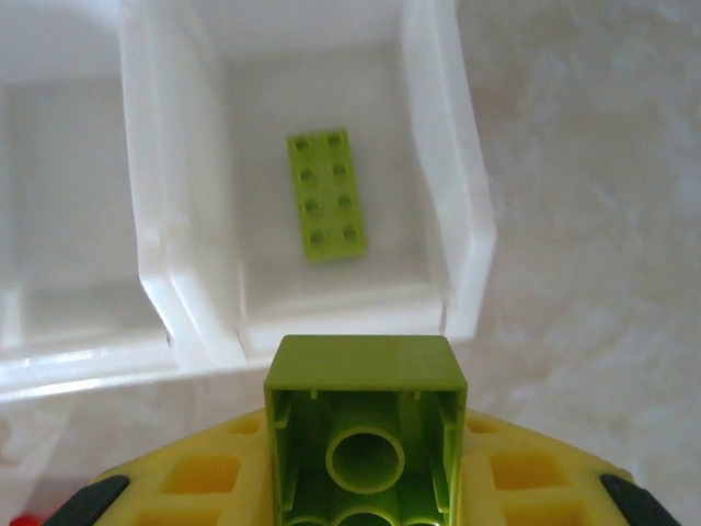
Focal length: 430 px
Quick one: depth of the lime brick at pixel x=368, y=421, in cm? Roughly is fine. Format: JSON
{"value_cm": 7}

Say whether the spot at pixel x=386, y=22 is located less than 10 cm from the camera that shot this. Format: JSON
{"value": false}

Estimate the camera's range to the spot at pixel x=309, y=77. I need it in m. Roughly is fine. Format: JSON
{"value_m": 0.24}

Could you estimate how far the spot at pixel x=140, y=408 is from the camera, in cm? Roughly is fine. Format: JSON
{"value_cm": 23}

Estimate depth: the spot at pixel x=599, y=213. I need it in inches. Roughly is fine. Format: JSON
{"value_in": 9}

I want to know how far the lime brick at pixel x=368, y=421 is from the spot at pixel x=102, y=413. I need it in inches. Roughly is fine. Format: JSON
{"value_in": 8}

